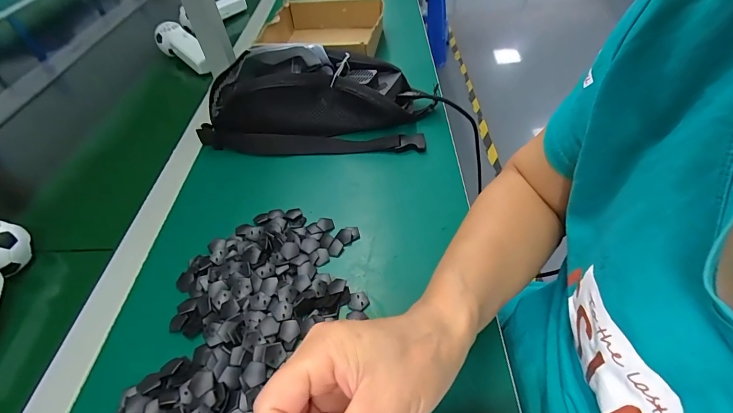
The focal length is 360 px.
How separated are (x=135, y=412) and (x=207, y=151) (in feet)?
1.064

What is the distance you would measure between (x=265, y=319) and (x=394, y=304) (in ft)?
0.376

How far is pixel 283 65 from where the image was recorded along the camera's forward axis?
1.605ft

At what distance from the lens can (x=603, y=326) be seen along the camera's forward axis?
21.1cm

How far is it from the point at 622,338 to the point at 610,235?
5.8 centimetres

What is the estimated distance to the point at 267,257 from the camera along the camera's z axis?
35.5 centimetres

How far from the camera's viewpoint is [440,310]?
21.0 centimetres

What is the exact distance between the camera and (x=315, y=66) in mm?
486

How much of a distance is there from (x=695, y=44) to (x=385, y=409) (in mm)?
225

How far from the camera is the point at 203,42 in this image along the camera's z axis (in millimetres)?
608

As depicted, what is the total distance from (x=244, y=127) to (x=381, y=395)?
39.9cm

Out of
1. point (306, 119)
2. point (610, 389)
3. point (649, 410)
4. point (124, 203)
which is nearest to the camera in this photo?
point (649, 410)

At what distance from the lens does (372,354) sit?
0.572 ft

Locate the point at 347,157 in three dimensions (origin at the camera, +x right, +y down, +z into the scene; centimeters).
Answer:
(-2.4, -6.4, 46.5)

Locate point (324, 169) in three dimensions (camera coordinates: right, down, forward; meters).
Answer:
(-0.053, -0.047, 0.454)

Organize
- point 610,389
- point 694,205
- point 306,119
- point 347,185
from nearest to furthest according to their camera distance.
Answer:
point 694,205 < point 610,389 < point 347,185 < point 306,119

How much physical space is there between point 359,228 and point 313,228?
0.050m

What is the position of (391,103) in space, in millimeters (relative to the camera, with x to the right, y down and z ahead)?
(32, -135, 466)

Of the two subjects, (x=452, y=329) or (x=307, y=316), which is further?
(x=307, y=316)

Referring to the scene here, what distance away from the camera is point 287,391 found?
16.5 cm

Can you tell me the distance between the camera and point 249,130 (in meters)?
0.473

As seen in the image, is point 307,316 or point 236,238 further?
point 236,238
